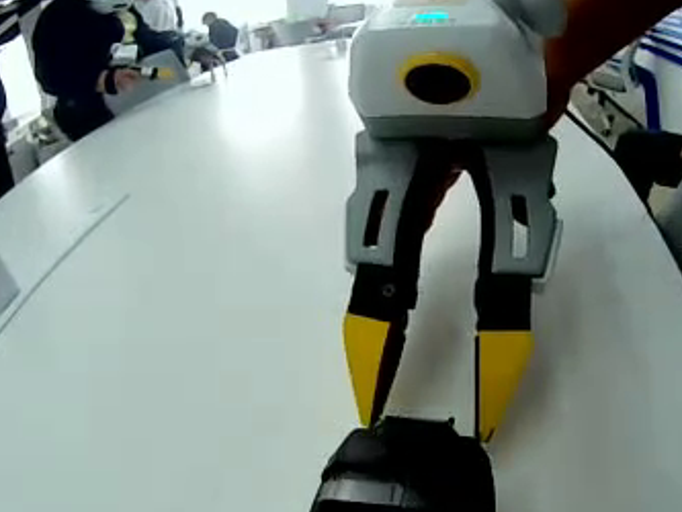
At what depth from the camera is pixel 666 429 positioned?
0.520ft

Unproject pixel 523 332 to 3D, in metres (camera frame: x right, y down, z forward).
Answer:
(0.072, 0.029, 0.158)

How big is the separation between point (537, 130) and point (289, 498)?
191 millimetres

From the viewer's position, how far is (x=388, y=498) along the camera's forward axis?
0.076 metres

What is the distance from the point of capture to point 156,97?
131.4 centimetres

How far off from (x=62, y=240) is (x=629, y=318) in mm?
586

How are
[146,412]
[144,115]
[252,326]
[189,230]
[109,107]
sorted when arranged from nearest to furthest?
[146,412] → [252,326] → [189,230] → [144,115] → [109,107]

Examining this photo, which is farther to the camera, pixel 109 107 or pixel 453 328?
pixel 109 107

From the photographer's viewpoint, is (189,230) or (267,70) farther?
(267,70)

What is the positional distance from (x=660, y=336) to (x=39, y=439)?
0.403 metres

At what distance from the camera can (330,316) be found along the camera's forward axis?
0.265 metres

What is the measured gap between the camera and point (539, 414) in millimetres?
183

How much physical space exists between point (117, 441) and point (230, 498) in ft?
0.281

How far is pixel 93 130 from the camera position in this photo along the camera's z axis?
4.101 feet

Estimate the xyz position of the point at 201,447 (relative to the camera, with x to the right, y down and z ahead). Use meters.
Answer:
(-0.074, 0.093, 0.198)

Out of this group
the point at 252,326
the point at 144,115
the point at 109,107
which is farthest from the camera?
the point at 109,107

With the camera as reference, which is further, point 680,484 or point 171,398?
point 171,398

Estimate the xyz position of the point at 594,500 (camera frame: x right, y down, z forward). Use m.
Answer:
(0.108, 0.102, 0.140)

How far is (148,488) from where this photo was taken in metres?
0.181

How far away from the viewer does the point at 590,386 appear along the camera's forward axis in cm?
19.0

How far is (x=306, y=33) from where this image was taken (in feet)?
15.142

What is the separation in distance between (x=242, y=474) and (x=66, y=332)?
0.223m

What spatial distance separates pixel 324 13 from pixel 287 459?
5933mm
